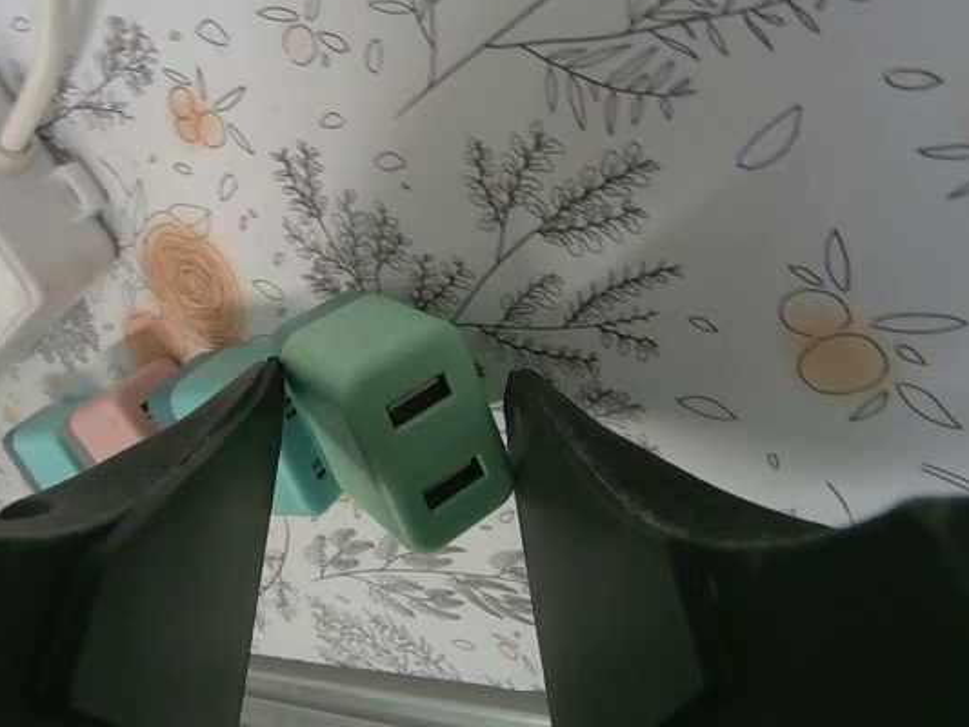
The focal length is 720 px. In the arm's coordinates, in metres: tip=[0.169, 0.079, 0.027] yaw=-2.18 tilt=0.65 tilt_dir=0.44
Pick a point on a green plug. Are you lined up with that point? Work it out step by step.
Green plug: pixel (395, 417)
Spot straight below the gripper: (393, 379)
Offset right in the image ≈ 0.013 m
Offset up in the image ≈ 0.009 m (measured in the arm's xy plane; from this camera angle, the point appears below the landing spot)
Image right, in the arm's axes = (cos(yaw), sin(yaw)) = (cos(-2.18), sin(-2.18)) = (-0.572, -0.820)
Image up, in the arm's axes = (-sin(yaw), cos(yaw)) = (0.820, -0.572)
Move = offset right * image right + offset up * image up = 0.013 * (-0.572, -0.820) + 0.009 * (0.820, -0.572) = (0.000, -0.016) m
Target = tip + move = (0.169, 0.079) + (0.000, -0.016) = (0.169, 0.063) m
Distance to move = sqrt(0.000^2 + (-0.016)^2) = 0.016 m
Lined up (within 0.02 m)? 0.016 < 0.02, so yes
